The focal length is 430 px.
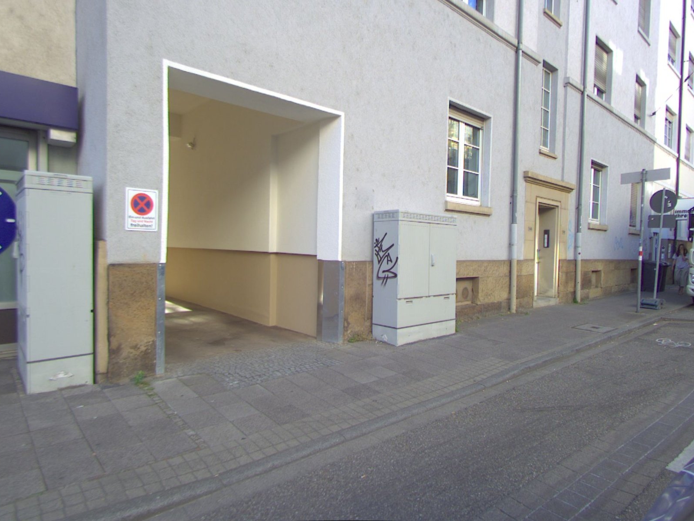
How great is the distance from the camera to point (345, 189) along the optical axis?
598cm

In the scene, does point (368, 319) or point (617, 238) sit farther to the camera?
point (617, 238)

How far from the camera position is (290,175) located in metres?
6.85

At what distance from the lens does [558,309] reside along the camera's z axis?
953 centimetres

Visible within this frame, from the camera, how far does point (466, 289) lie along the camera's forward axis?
8.36 metres

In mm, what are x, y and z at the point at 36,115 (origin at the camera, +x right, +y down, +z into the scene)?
(-3197, -1432, 4429)

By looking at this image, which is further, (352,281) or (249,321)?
(249,321)

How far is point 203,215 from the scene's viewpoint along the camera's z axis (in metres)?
9.08

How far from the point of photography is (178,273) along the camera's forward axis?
1034cm

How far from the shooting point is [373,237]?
6390mm

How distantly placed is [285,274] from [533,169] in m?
6.00

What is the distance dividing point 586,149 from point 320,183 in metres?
8.70

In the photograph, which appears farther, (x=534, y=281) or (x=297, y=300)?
(x=534, y=281)

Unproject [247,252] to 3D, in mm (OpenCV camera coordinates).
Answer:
(-1810, -149, 7846)

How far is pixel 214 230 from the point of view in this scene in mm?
8695

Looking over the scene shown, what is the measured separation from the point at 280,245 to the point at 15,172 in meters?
3.53

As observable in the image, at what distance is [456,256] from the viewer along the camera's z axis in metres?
6.85

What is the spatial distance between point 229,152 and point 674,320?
32.2ft

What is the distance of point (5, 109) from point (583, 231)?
12.0m

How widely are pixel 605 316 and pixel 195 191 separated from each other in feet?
29.5

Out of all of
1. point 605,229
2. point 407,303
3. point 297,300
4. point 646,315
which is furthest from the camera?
point 605,229

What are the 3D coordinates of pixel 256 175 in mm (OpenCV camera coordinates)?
(-1552, -1412, 7393)

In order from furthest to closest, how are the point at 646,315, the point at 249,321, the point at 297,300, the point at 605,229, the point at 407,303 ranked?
the point at 605,229 → the point at 646,315 → the point at 249,321 → the point at 297,300 → the point at 407,303
